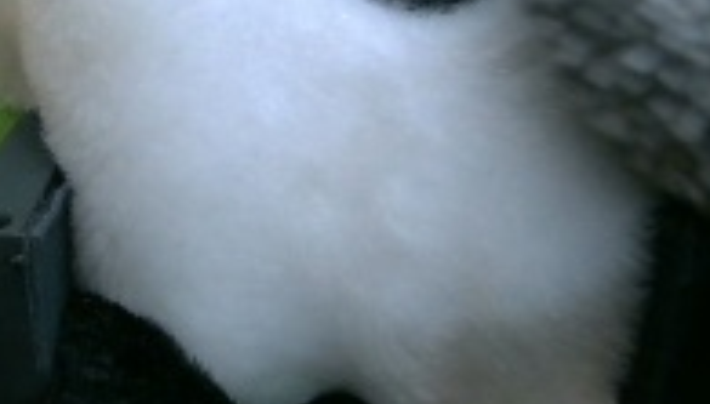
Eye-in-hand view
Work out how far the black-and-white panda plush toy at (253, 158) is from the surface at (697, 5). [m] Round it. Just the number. 0.04
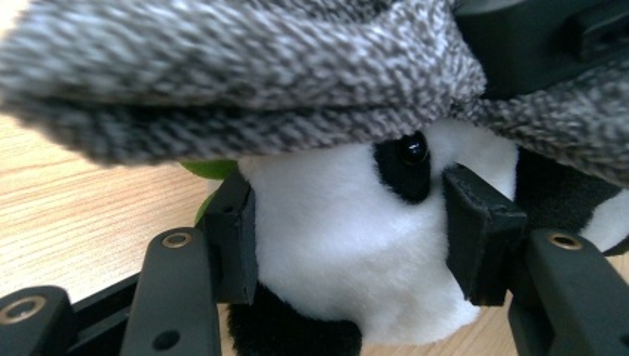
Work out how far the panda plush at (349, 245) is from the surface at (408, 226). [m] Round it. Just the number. 0.02
